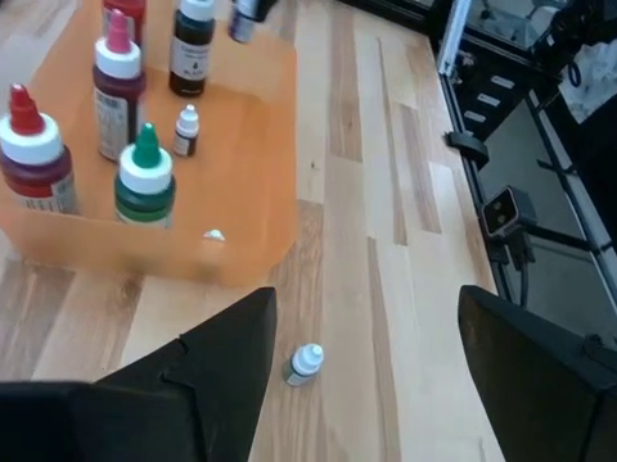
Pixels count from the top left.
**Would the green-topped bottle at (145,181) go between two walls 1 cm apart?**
no

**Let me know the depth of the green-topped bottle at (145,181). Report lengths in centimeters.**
about 23.1 cm

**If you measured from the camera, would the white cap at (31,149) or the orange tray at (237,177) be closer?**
the white cap

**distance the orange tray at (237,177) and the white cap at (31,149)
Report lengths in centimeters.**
about 18.1 cm

